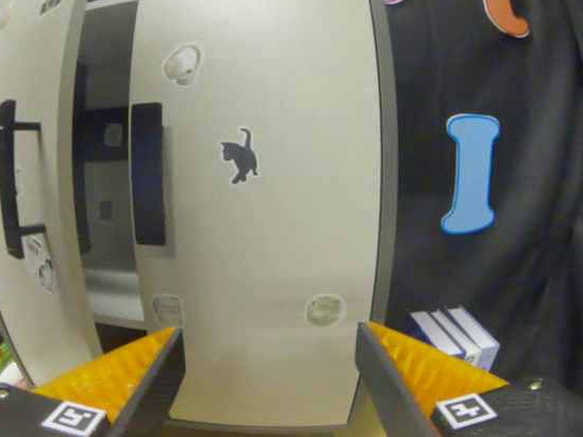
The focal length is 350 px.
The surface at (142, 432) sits 8.2 cm from the camera.
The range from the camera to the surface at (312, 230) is 31.7 cm.
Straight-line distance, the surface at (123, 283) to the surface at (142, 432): 42.6 cm.
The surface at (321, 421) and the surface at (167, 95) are 49.2 cm apart.
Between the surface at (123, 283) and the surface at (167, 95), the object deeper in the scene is the surface at (123, 283).
